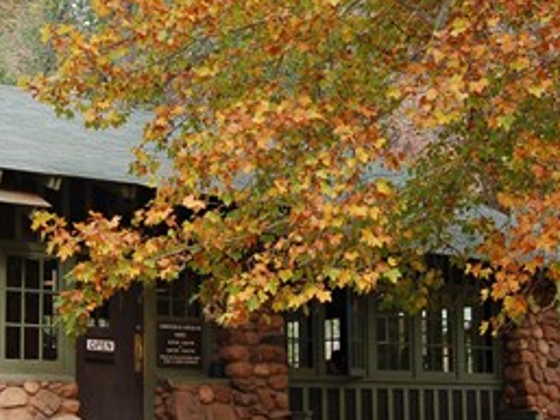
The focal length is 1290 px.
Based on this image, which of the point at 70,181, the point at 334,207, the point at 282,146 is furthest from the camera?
the point at 70,181

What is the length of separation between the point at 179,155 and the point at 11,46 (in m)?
27.3

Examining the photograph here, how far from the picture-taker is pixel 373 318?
51.9 feet

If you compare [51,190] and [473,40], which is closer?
[473,40]

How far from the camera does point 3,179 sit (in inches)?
458

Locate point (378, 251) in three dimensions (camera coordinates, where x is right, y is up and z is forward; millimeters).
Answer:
(790, -338, 10568)

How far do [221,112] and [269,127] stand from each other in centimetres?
63

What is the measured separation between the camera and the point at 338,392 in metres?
15.3

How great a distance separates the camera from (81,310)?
10.3m

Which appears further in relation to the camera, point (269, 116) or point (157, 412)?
point (157, 412)

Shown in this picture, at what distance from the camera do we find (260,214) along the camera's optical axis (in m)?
11.0

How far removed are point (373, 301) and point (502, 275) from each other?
22.8ft

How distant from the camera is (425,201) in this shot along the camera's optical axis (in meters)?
12.6

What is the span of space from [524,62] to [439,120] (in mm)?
709

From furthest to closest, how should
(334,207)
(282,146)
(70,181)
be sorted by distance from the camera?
1. (70,181)
2. (282,146)
3. (334,207)

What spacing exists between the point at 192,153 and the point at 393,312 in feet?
21.8

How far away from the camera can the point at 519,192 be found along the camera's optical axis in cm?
1058

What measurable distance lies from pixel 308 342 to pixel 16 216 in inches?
172

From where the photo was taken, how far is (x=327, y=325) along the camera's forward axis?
50.7ft

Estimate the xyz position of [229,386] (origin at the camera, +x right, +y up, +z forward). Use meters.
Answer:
(-0.53, -1.87, 13.59)

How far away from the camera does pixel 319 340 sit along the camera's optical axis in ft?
49.5

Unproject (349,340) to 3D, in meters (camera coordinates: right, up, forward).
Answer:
(0.82, -1.55, 15.38)

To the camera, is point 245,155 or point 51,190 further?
point 51,190
